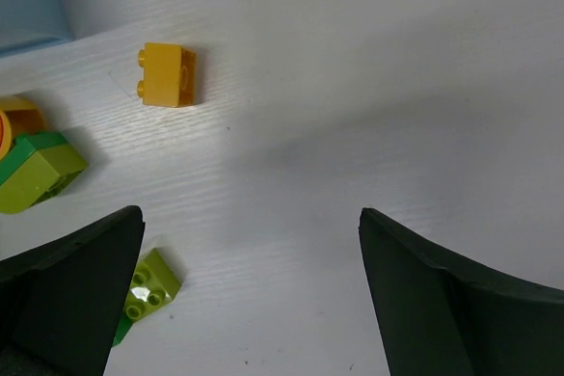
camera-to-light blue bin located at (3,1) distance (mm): 176
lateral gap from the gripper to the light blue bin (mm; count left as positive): +118
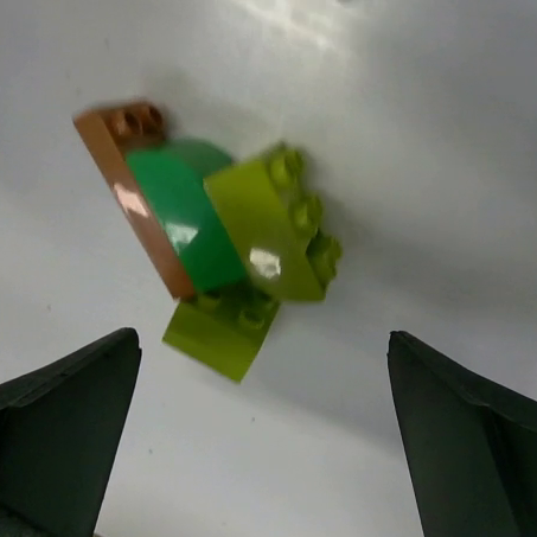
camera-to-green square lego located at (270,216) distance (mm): 132
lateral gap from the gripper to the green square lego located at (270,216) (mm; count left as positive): -3
